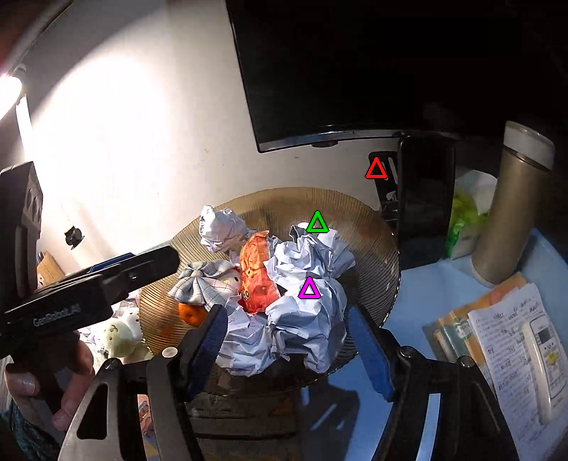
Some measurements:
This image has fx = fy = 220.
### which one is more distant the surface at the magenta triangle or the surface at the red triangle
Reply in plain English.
The surface at the red triangle is further away.

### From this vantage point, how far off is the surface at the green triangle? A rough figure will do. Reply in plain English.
I'd say 286 mm.

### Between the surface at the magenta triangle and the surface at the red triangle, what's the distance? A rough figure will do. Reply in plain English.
Estimated: 214 mm.

